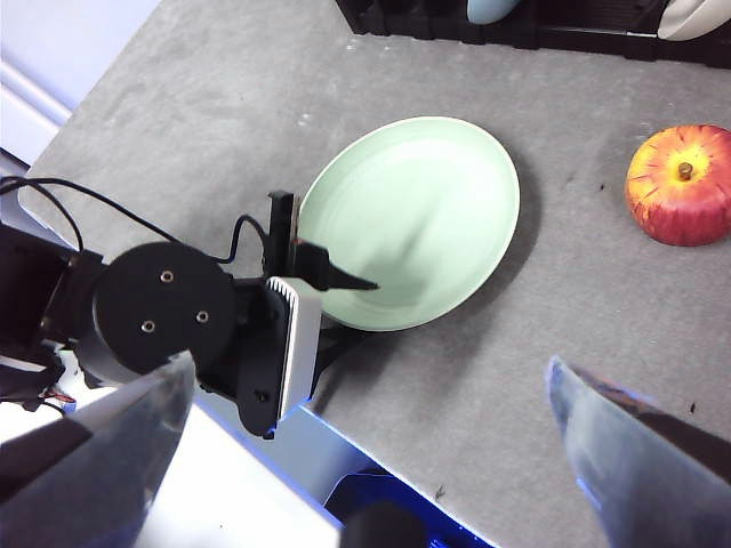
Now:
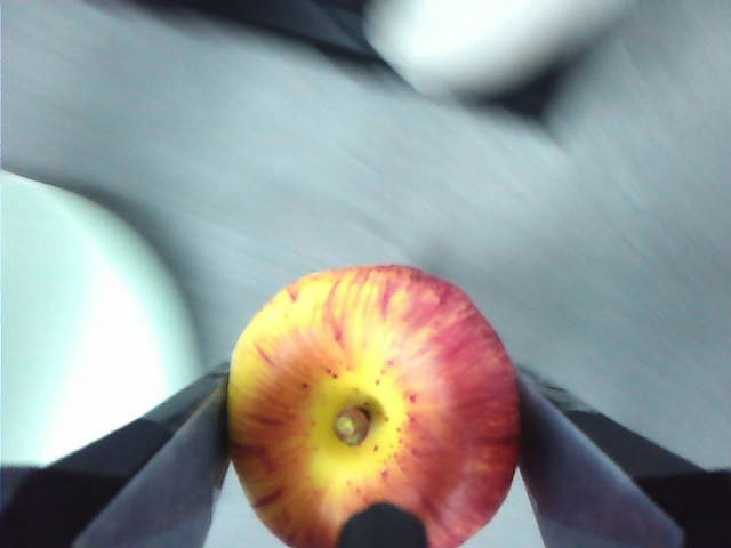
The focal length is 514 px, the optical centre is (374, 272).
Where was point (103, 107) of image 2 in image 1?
[472, 90]
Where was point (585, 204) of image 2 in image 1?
out of view
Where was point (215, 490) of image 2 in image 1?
on the gripper
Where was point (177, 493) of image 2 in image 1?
on the gripper
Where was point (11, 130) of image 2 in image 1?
[421, 106]
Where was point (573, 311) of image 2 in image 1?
out of view
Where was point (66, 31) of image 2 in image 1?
[451, 55]
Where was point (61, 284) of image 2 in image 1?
[450, 173]
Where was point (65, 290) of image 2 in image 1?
[452, 176]
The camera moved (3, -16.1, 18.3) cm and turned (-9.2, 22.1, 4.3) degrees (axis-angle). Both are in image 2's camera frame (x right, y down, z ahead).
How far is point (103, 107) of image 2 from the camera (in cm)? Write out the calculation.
In image 1: (472, 90)
Lens distortion: small
Corrected for the turn = (472, 90) rotated by (9.2, -22.1, -4.3) degrees = (252, -12)
Disparity in x = 252 - 103 = 149 px
Pixels from centre = 252 - 374 = -122 px
Depth = (focal length * move right - pixels from centre * move ahead) / disparity = (514 * 3 - (-122) * 18.3) / 149 = (1542 - (-2232.6)) / 149 = 3774.6 / 149 = 25.3 cm
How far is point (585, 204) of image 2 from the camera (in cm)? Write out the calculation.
In image 1: out of view, so can't triangulate
Estimated depth ~ 22.4 cm
